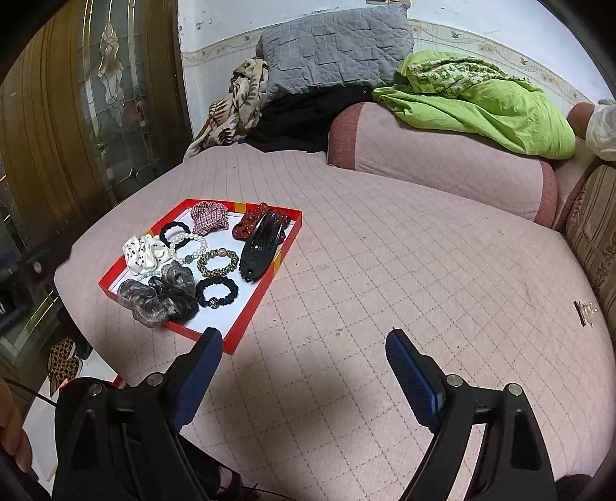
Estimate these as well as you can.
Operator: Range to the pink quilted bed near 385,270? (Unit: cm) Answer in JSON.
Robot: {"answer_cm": 33.0}
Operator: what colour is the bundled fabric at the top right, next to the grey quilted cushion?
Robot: Bright lime green
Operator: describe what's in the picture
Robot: Open gripper jaws over a pink quilted bed or sofa, with a red-edged tray of hair accessories on the left and pillows and bundled fabric at the back.
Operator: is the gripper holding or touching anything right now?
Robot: No, the gripper's jaws are open and empty.
